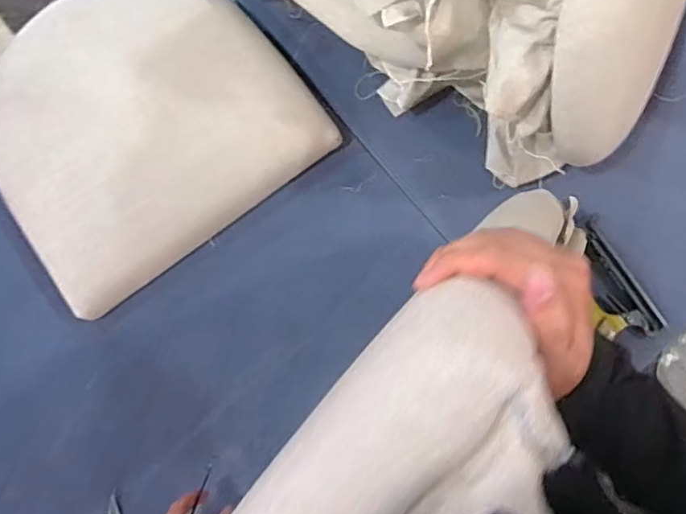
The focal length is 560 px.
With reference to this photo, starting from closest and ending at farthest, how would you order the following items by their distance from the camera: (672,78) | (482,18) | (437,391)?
(437,391) < (482,18) < (672,78)

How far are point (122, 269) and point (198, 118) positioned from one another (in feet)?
0.80

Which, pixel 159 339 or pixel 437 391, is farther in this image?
pixel 159 339

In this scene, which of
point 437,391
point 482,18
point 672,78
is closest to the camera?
point 437,391

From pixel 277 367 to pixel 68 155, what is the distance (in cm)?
43.5

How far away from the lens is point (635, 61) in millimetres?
597

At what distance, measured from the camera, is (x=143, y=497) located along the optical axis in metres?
0.80

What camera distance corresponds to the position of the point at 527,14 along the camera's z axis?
54.5 cm

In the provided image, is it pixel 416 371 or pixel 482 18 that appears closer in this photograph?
pixel 416 371

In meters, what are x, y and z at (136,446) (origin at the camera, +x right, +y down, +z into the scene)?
(-0.284, 0.261, 0.826)

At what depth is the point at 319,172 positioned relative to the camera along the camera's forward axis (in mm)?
868

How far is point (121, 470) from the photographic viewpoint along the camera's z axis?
0.81 metres

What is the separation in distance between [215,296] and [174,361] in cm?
10.8

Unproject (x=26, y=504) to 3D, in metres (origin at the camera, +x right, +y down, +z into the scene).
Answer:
(-0.426, 0.334, 0.822)

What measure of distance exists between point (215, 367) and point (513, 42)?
593mm

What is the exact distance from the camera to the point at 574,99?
56.2 cm

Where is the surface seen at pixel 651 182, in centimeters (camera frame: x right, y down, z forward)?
(46.8, -11.3, 81.0)

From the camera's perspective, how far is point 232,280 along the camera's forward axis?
2.795ft

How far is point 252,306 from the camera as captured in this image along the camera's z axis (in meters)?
0.84

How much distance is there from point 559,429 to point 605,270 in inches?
21.98

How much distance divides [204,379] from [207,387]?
0.49 inches

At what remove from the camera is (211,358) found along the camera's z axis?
0.84m

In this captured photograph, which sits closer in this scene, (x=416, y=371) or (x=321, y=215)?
(x=416, y=371)
